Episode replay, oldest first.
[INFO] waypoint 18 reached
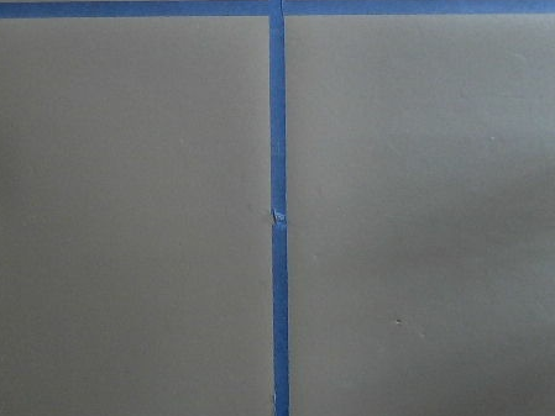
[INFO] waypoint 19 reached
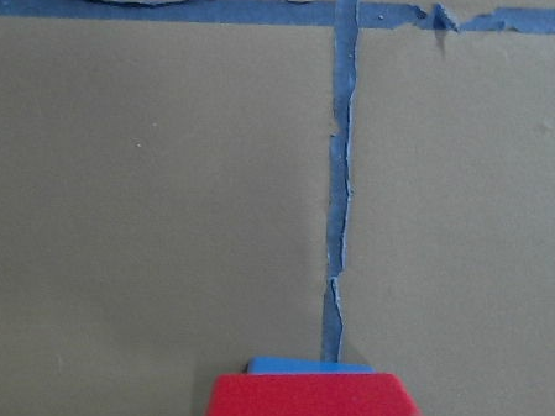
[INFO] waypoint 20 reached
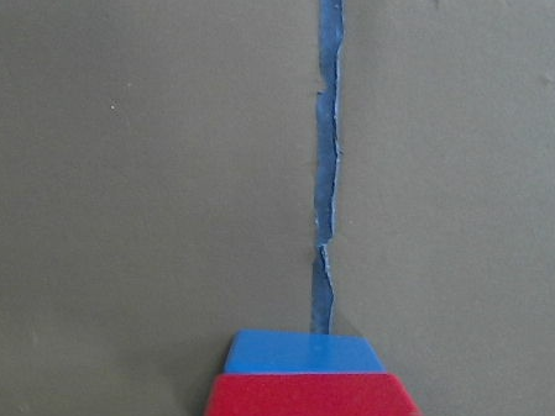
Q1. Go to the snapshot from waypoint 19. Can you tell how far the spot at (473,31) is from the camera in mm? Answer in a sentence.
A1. Looking through the camera, the spot at (473,31) is about 232 mm away.

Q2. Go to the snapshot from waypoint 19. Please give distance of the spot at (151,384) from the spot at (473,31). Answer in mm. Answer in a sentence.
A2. The Euclidean distance from the spot at (151,384) to the spot at (473,31) measures 192 mm.

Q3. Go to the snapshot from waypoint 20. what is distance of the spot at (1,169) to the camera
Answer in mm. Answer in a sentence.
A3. The spot at (1,169) appears at a camera distance of 217 mm.

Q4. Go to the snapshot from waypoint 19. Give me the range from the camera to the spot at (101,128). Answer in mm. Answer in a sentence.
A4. The z-distance from the camera to the spot at (101,128) is 230 mm.

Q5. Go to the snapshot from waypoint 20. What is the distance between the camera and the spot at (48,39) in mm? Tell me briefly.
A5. The camera depth at the spot at (48,39) is 215 mm.

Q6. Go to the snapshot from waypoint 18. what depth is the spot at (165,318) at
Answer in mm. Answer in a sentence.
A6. Relative to the camera, the spot at (165,318) sits at a depth of 366 mm.

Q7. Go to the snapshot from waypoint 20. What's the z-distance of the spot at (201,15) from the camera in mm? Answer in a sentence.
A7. The distance from the camera to the spot at (201,15) is 216 mm.

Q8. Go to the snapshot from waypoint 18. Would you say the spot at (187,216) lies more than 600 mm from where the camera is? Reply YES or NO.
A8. NO

